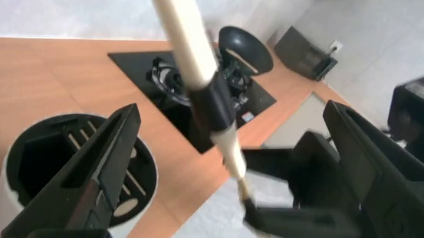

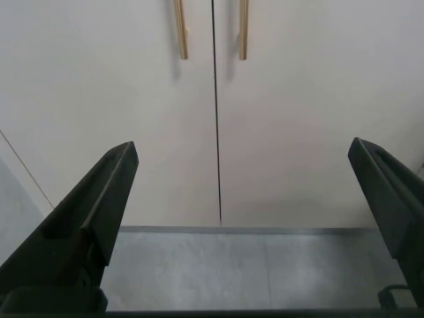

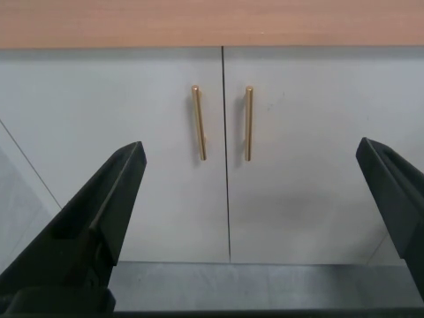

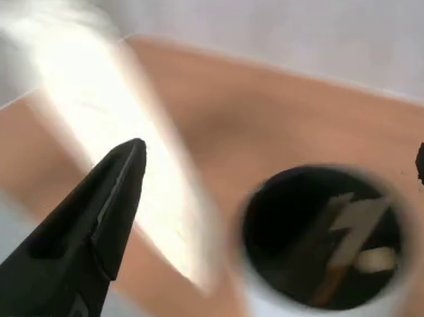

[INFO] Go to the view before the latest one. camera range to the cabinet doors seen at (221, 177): 580 mm
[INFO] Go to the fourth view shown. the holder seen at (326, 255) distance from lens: 269 mm
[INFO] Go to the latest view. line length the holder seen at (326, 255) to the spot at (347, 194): 62 mm
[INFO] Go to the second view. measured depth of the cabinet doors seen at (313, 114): 475 mm
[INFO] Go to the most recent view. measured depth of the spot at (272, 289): 258 mm
